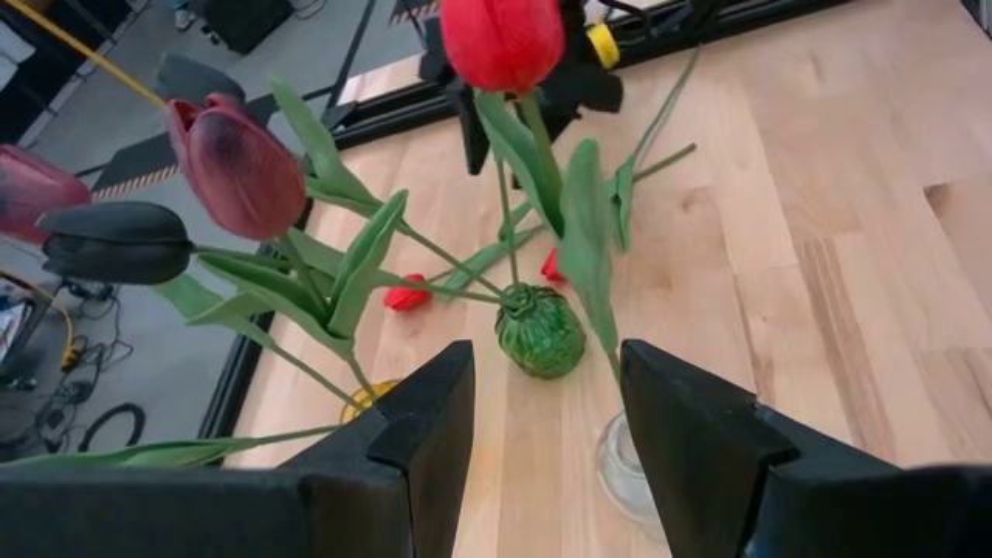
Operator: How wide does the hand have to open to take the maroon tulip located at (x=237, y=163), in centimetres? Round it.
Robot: About 3 cm
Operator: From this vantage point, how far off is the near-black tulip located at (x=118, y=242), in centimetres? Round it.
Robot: About 19 cm
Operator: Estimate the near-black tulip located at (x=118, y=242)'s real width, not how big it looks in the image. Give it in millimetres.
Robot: About 32 mm
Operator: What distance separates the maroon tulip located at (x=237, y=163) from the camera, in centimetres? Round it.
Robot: About 15 cm
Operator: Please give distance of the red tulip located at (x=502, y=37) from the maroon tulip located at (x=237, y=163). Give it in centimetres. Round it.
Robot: About 9 cm
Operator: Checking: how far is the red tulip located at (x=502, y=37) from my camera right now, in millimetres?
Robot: About 143 mm
